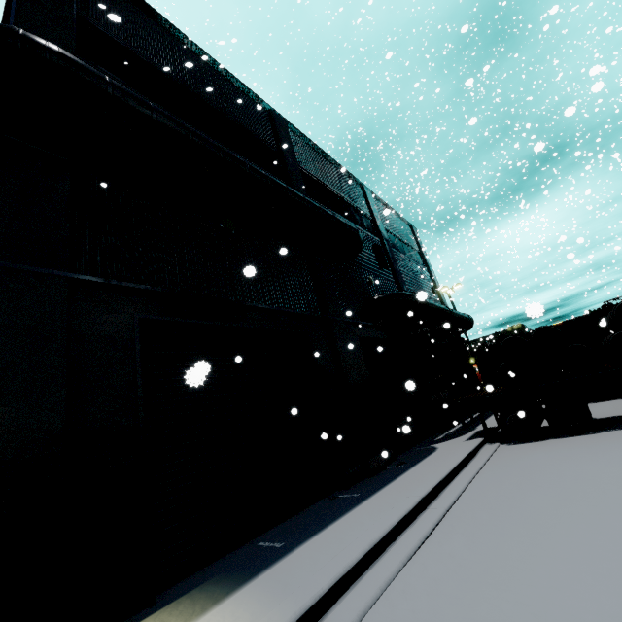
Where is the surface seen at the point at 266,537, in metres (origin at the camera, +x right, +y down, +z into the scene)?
(-0.85, 4.34, 5.95)

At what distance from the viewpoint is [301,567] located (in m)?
4.34

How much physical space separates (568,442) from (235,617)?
902cm

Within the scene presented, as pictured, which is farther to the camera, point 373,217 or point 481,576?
point 373,217

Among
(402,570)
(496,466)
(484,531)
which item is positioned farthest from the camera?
(496,466)

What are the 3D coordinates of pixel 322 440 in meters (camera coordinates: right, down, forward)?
(0.31, 3.59, 8.59)

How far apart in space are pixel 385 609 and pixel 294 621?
3.31 ft

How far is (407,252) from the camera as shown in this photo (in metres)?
22.8

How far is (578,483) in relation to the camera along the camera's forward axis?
18.0ft

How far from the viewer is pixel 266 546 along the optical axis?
5.50 metres

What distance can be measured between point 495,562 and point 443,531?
1289mm

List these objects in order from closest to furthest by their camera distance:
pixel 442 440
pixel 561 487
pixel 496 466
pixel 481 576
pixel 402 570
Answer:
pixel 481 576, pixel 402 570, pixel 561 487, pixel 496 466, pixel 442 440

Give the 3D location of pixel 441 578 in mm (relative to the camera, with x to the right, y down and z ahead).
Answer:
(1568, 3212, 3730)

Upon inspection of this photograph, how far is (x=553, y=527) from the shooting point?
4.24m

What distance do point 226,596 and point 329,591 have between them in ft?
4.77

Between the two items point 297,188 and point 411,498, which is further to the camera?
point 297,188

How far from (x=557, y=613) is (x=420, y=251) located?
24561 mm

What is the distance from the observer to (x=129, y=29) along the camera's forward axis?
29.3 ft

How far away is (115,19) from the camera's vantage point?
3.93 meters

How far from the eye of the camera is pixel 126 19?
899 cm

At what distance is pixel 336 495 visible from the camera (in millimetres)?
7828

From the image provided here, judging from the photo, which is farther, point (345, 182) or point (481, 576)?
point (345, 182)

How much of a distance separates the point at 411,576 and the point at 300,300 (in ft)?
23.8
